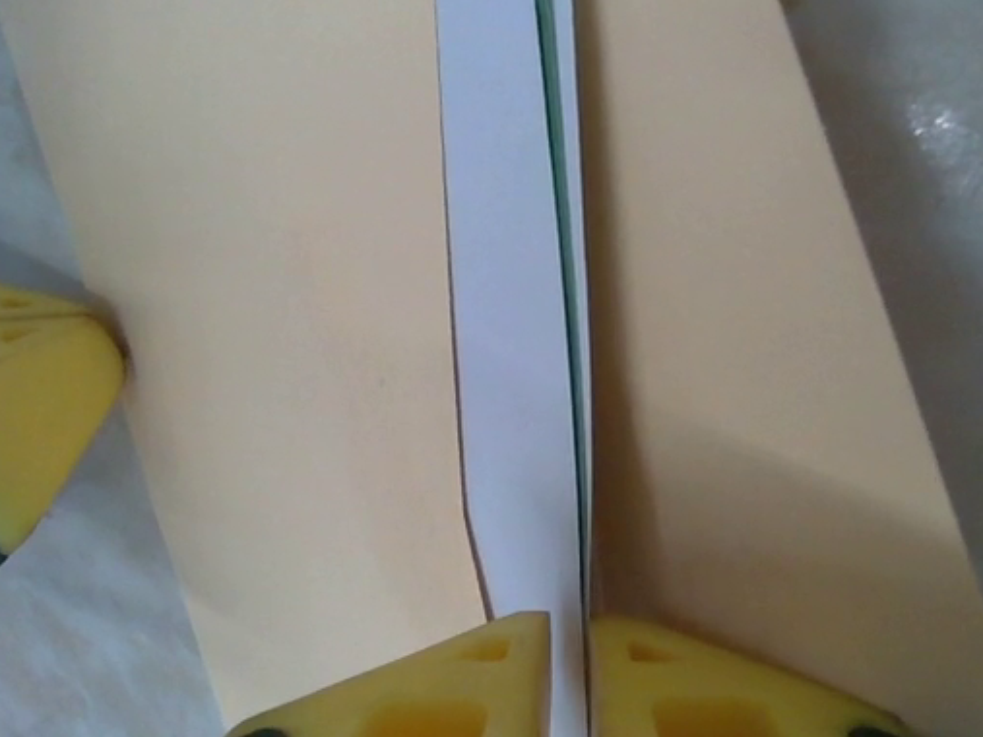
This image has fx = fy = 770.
How far is the letter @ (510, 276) from where the fingertips are? No need to be exact. ~0.05 m
